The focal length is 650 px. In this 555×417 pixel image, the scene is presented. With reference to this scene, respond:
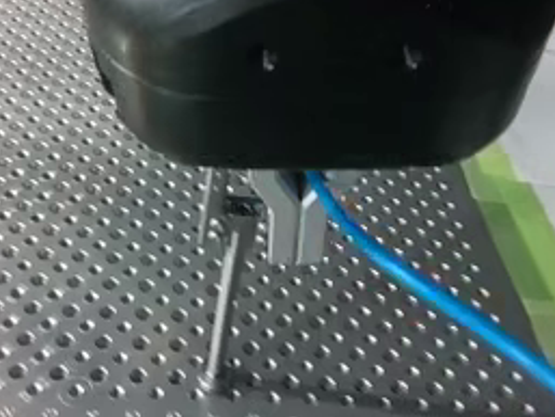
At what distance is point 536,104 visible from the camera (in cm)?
61.5

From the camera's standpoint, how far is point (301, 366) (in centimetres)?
35.9

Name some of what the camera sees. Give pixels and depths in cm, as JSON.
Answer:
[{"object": "thin upright post", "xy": [223, 294], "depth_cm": 29.4}]

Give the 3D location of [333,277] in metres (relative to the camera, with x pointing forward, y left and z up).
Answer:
(0.408, -0.035, -0.043)

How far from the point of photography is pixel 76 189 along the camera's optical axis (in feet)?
1.405

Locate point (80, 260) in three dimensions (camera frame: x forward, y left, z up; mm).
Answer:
(390, 119, -31)

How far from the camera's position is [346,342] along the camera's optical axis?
1.224 ft

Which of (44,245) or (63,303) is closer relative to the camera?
(63,303)

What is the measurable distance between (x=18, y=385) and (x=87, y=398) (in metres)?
0.035

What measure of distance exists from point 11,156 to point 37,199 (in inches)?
1.86

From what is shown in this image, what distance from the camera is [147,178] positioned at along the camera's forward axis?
44.7 centimetres

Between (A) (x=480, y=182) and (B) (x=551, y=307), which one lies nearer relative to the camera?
(B) (x=551, y=307)

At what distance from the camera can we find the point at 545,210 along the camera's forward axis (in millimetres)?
491

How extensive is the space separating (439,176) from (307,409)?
234 mm

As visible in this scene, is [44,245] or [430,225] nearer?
[44,245]

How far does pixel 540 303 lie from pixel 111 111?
1.083ft

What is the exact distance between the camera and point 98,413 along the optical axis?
0.316 m

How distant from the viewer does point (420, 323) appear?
1.289 feet
